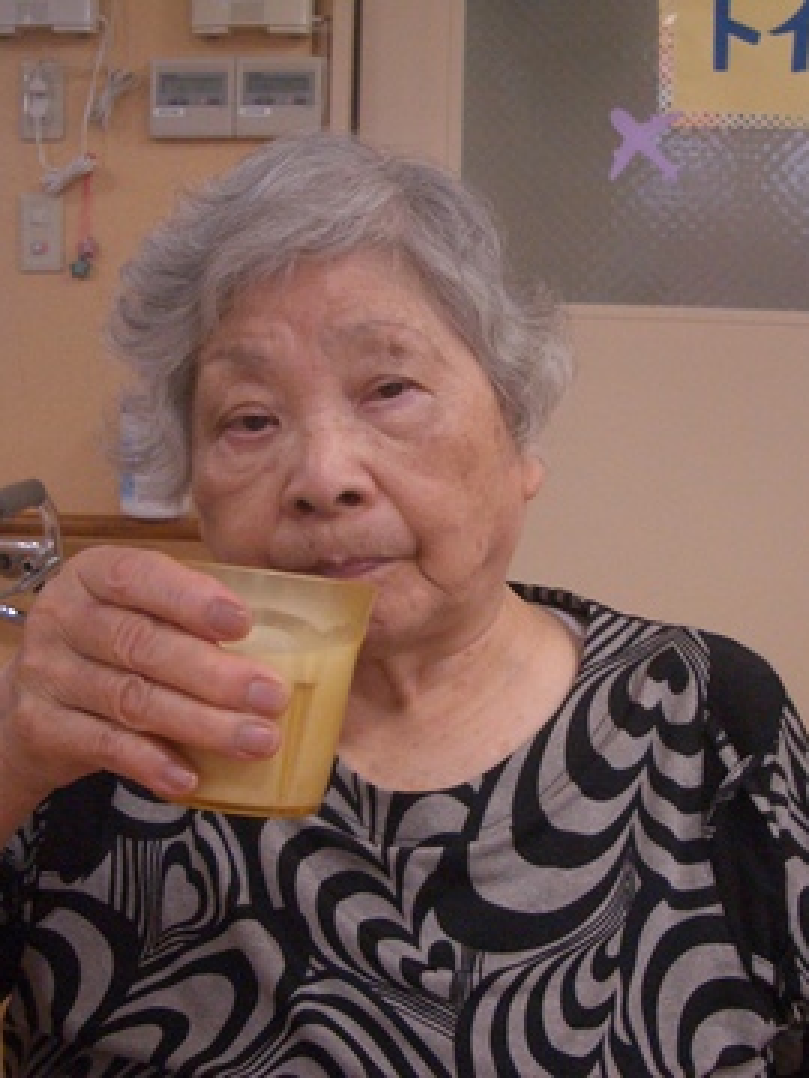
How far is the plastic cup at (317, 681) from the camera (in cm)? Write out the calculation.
Edges: (288, 572), (259, 818)
Physical size ≈ 8.6 cm
Size in pixels = √((288 − 259)² + (818 − 572)²) = 248 px
Focal length ≈ 1460 px
Distance = focal length × physical size ÷ size in pixels = 1460 × 8.6 ÷ 248 = 50.6 cm
